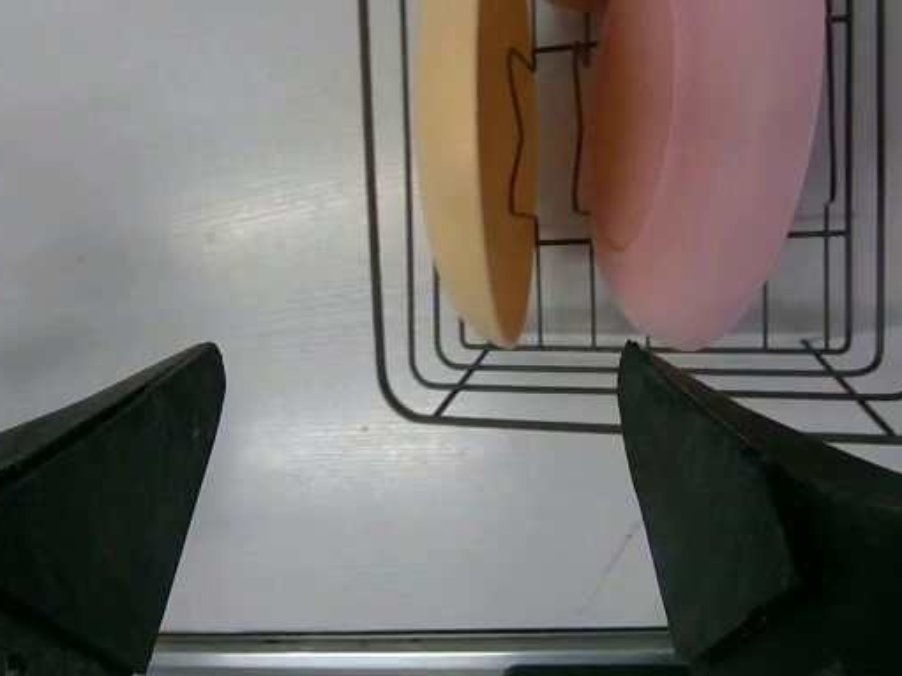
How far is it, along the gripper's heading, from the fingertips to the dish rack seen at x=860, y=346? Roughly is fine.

Around 13cm forward.

